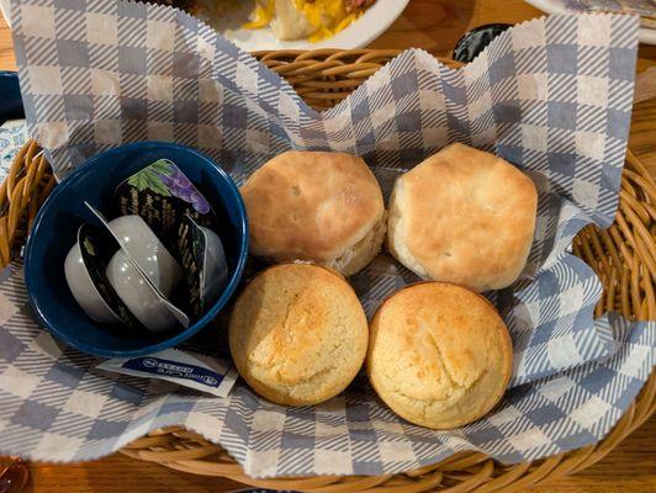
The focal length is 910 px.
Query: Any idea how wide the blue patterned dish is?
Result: 0.112 meters.
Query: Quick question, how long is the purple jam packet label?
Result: 0.050 meters.
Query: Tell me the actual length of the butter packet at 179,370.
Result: 0.065 meters.
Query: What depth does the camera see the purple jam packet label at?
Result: 0.438 meters.
